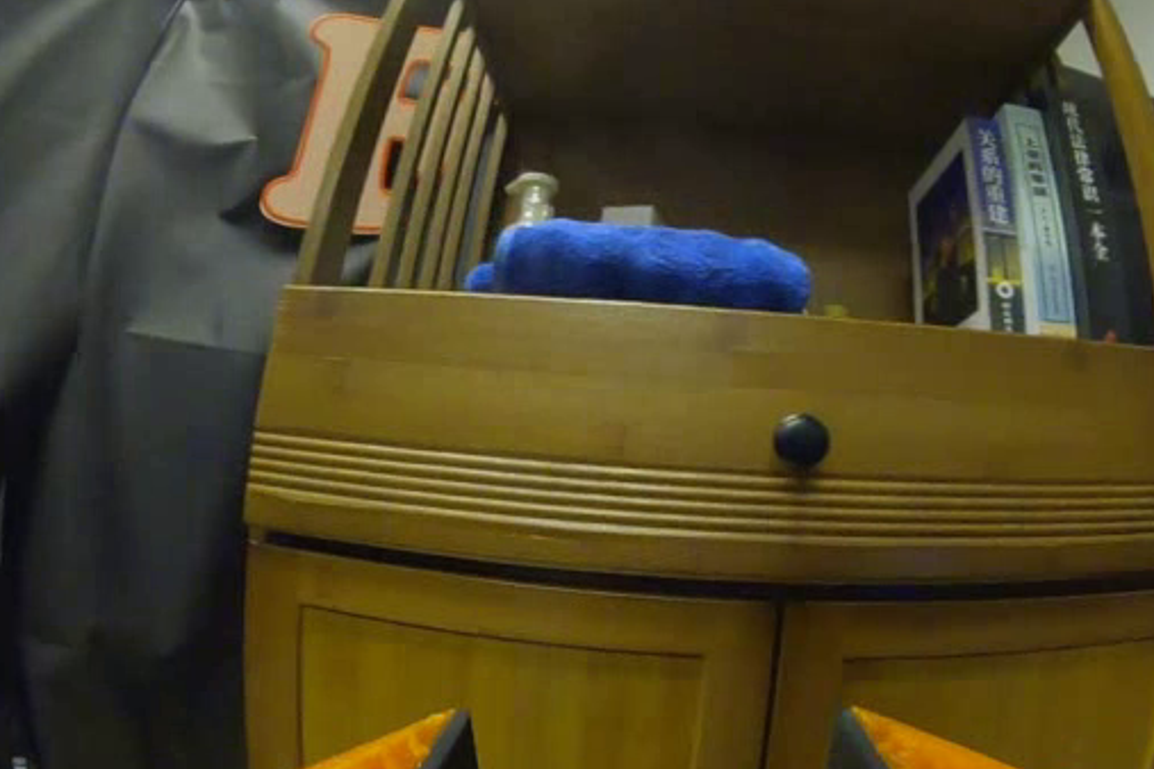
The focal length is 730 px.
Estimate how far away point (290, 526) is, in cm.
30.9
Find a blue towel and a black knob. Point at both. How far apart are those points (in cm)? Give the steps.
Blue towel: at (643, 262), depth ≈ 37.9 cm
Black knob: at (804, 437), depth ≈ 30.9 cm
Gap across the image ≈ 12.2 cm
Depth gap = 37.9 - 30.9 = 7.0 cm
Total distance = √(gap across the image² + depth gap²) = √(12.2² + 7.0²) = 14.1 cm
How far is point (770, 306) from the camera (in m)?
0.381
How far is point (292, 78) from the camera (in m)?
0.742
